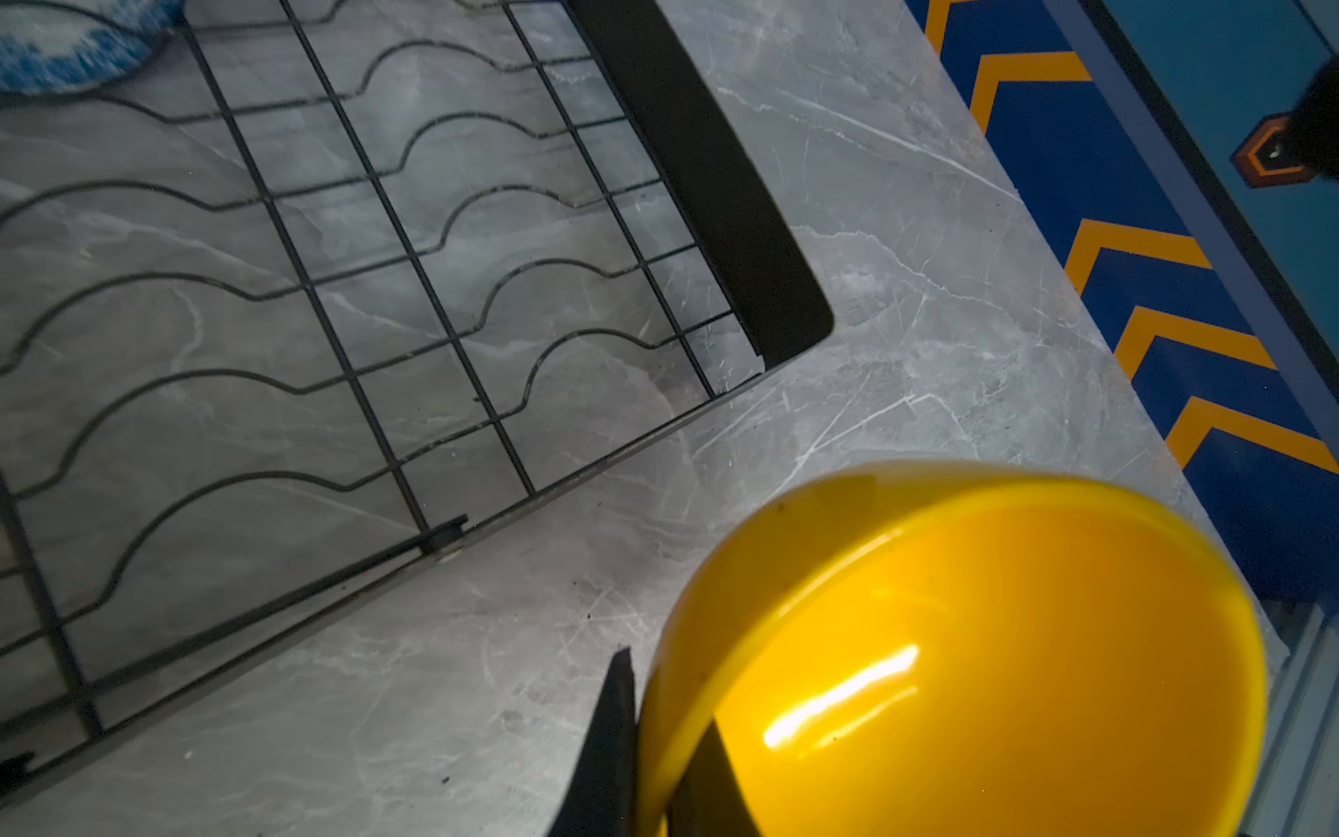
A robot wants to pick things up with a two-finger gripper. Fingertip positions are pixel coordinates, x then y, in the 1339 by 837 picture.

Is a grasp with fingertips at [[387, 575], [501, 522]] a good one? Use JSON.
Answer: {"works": true}

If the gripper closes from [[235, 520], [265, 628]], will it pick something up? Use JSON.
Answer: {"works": false, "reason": "misses"}

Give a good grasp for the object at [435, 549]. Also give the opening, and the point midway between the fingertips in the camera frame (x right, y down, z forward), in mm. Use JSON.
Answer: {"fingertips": [[432, 497], [461, 593]], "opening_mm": 30, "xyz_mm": [-67, 41, 152]}

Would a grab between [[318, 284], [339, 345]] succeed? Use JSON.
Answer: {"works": false, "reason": "finger_hits_object"}

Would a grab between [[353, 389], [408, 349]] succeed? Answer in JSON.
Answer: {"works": false, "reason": "misses"}

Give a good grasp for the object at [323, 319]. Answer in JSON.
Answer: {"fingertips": [[264, 296], [342, 268]]}

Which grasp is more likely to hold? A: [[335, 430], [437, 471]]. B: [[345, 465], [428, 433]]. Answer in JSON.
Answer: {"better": "B", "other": "slips"}

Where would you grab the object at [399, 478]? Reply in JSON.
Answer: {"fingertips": [[351, 469], [423, 438]]}

